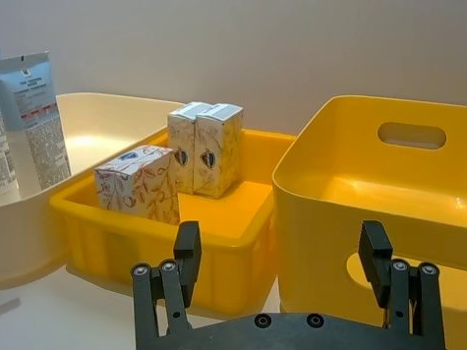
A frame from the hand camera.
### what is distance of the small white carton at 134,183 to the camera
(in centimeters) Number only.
29

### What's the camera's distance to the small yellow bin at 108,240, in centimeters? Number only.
31

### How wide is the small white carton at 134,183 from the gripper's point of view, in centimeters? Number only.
7

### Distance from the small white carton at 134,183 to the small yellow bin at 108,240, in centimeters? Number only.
5

